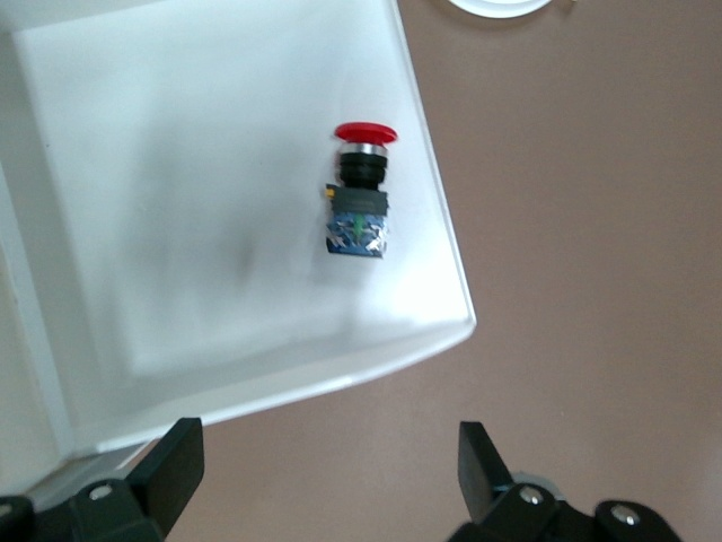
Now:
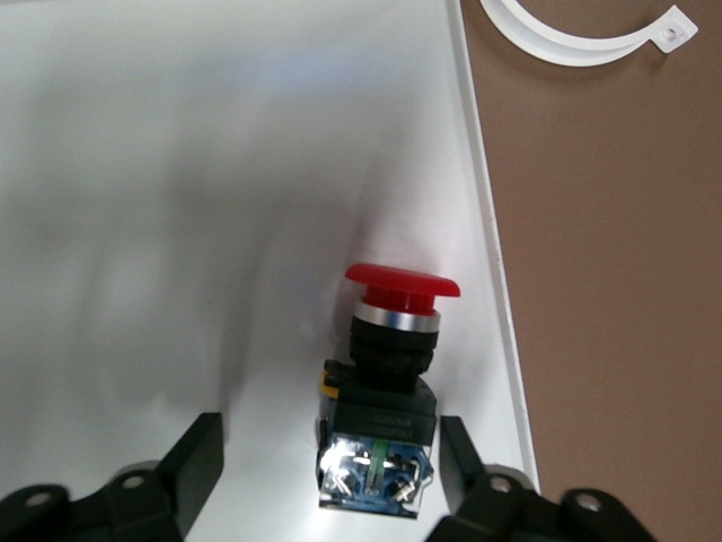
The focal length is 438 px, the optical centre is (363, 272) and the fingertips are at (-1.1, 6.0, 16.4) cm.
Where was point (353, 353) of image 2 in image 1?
[341, 175]
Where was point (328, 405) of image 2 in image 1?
[329, 203]
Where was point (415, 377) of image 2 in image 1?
[376, 183]
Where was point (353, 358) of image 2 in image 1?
[342, 178]
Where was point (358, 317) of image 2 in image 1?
[342, 152]
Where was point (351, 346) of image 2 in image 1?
[340, 172]
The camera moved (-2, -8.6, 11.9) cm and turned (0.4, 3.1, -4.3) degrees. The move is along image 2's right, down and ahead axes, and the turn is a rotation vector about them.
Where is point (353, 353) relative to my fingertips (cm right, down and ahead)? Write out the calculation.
Same point in image 1: (341, 175)
Lens distortion: small
Corrected for the turn = (341, 175) rotated by (-0.4, -3.1, 4.3) degrees = (324, 176)
Shift in y = 176 − 353 = -177 px
Pixels from centre = 176 − 272 = -96 px
Depth = (focal length × move down − pixels from centre × move ahead) / shift = (438 × (-8.6) − (-96) × 11.9) / (-177) = (-3766.8 − (-1142.4)) / (-177) = -2624.4 / (-177) = 14.8 cm
Right of the camera = (x − centre x) × depth / focal length = (353 − 363) × 14.8 / 438 = -0.3 cm
Down from the camera = (y − centre y) × depth / focal length = (353 − 272) × 14.8 / 438 = 2.7 cm
From the fingertips = (right, down, depth) − fingertips = (-0.3, 2.7, 14.8) − (-1.1, 6.0, 16.4) = (0.8, -3.3, -1.6) cm
Between the fingers? no
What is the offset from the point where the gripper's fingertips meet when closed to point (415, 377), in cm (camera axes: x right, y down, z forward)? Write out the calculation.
Same point in image 1: (376, 183)
Lens distortion: small
Corrected for the turn = (376, 183) rotated by (-0.4, -3.1, 4.3) degrees = (359, 187)
Shift in y = 187 − 377 = -190 px
Pixels from centre = 187 − 272 = -85 px
Depth = (focal length × move down − pixels from centre × move ahead) / shift = (438 × (-8.6) − (-85) × 11.9) / (-190) = (-3766.8 − (-1011.5)) / (-190) = -2755.3 / (-190) = 14.5 cm
Right of the camera = (x − centre x) × depth / focal length = (415 − 363) × 14.5 / 438 = 1.7 cm
Down from the camera = (y − centre y) × depth / focal length = (377 − 272) × 14.5 / 438 = 3.5 cm
From the fingertips = (right, down, depth) − fingertips = (1.7, 3.5, 14.5) − (-1.1, 6.0, 16.4) = (2.8, -2.5, -1.9) cm
Between the fingers? no
